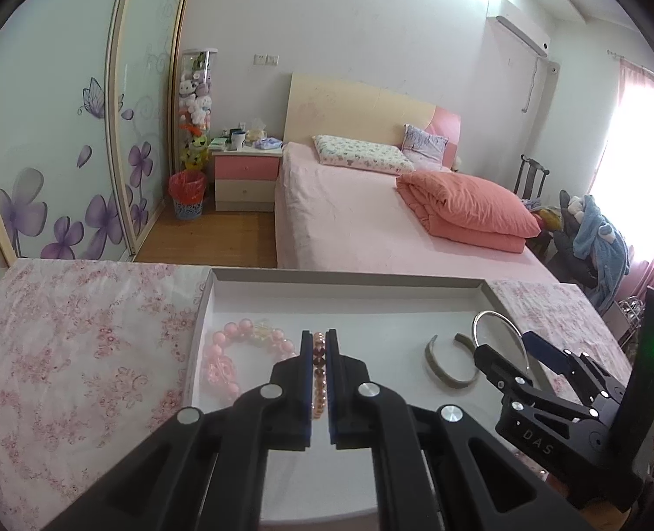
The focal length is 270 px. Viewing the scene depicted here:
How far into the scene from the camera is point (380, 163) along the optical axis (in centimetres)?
161.3

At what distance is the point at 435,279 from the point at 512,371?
0.558ft

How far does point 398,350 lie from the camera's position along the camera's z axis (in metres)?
0.239

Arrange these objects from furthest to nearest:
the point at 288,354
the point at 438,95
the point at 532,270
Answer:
the point at 438,95 → the point at 532,270 → the point at 288,354

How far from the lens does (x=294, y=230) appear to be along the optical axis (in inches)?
40.31

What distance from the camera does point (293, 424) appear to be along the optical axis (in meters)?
0.066

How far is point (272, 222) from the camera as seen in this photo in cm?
178.6

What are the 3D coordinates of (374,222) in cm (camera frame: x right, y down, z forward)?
(19.9, -18.2, 111.0)

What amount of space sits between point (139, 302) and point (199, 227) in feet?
5.099

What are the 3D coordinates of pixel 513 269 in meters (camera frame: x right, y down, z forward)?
(0.896, 0.014, 1.062)

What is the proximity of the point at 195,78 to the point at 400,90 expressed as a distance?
1534 millimetres

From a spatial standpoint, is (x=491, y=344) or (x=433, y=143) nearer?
(x=491, y=344)

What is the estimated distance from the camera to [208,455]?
0.055 metres

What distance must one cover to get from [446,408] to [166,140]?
2.162 meters

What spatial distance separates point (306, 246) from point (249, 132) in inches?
50.01

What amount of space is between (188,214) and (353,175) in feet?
3.662

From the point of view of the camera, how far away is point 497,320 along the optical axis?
0.907ft

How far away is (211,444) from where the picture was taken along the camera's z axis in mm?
58

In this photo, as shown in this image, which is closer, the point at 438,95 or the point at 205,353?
the point at 205,353

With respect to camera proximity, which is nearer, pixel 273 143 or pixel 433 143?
pixel 273 143

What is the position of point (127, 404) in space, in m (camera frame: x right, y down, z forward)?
(-0.153, 0.106, 0.142)

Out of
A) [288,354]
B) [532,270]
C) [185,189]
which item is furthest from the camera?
[185,189]

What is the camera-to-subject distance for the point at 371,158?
62.89 inches
